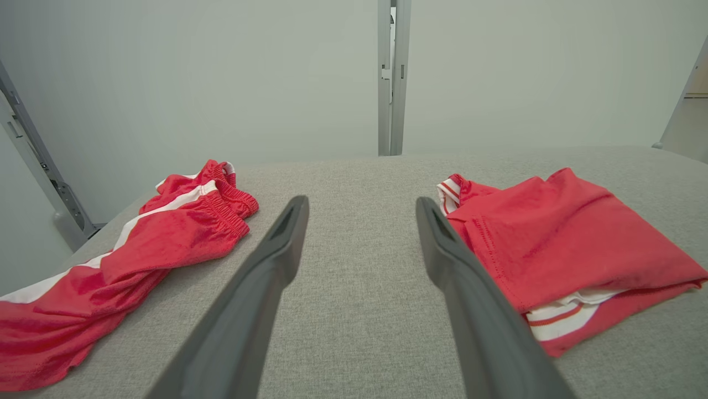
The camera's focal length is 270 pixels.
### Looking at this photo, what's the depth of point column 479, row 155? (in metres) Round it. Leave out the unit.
0.50

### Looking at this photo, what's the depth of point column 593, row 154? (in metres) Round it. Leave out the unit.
0.50

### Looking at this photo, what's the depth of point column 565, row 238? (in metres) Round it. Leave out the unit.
0.24

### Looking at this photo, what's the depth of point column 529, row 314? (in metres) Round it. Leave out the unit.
0.19

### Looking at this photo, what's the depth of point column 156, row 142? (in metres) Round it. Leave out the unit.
0.78

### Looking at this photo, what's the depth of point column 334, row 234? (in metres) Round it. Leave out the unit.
0.31

